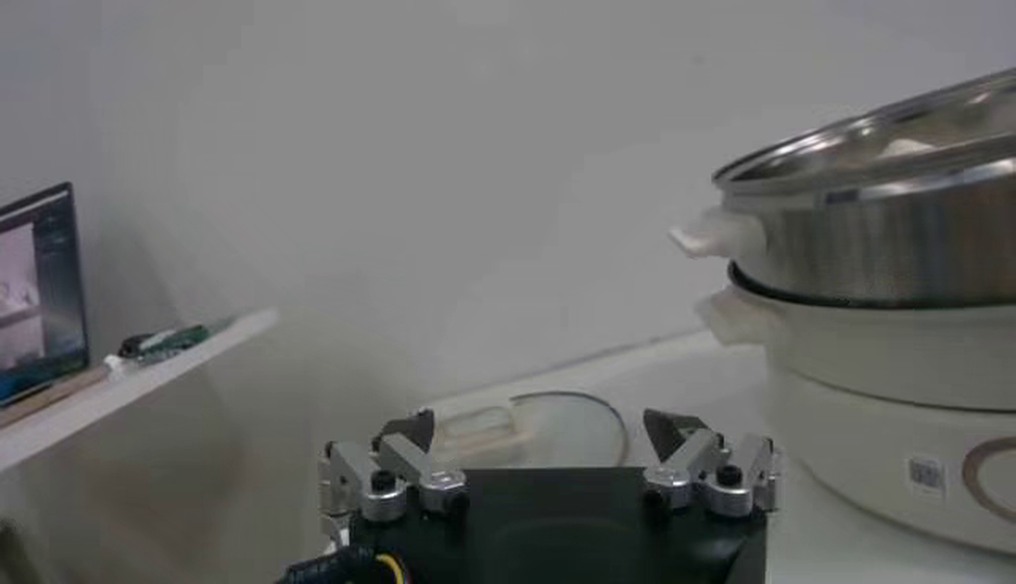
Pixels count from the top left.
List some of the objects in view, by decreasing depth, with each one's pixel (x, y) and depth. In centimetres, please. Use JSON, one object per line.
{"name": "laptop", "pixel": [43, 330], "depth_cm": 68.5}
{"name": "white electric steamer pot", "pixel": [872, 256], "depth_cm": 25.1}

